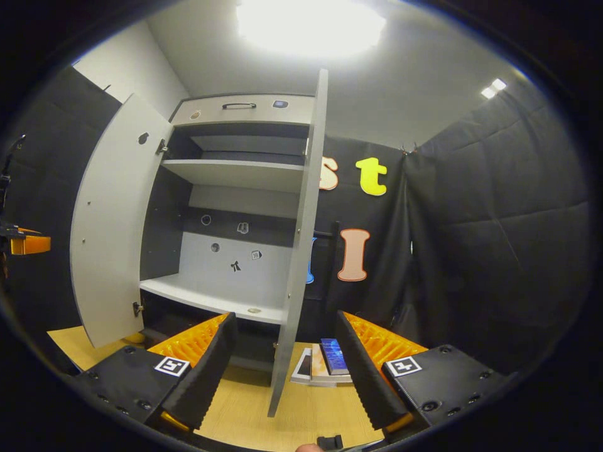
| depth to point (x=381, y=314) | 100.4 cm |
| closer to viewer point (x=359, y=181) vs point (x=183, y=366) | Point (x=183, y=366) |
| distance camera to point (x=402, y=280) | 101.7 cm |
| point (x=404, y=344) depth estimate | 8.7 cm |
